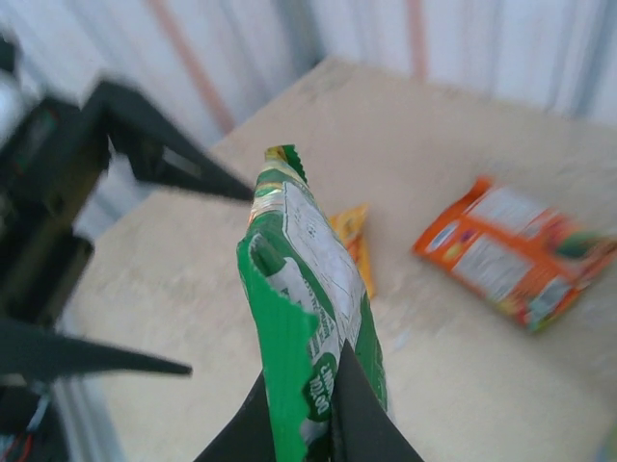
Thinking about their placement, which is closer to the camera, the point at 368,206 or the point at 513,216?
the point at 513,216

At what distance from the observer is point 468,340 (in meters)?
0.381

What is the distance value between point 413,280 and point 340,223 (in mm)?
120

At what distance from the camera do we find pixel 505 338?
0.371 meters

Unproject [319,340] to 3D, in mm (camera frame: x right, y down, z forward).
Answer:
(2, 20, 69)

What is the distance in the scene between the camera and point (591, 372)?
0.332 meters

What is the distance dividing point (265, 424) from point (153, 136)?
155 millimetres

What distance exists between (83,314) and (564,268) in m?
0.642

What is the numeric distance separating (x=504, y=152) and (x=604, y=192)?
12.7 centimetres

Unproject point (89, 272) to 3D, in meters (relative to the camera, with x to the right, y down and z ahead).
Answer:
(-0.369, 0.075, 0.642)

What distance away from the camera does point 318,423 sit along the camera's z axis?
0.218 ft

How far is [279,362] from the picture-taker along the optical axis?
2.60 inches

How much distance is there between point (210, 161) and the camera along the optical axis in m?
0.189

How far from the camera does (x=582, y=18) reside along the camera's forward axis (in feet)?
1.427

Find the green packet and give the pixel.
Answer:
(310,289)

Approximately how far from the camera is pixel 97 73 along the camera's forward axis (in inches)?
25.19

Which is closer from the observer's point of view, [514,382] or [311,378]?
[311,378]

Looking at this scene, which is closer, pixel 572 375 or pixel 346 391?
pixel 346 391
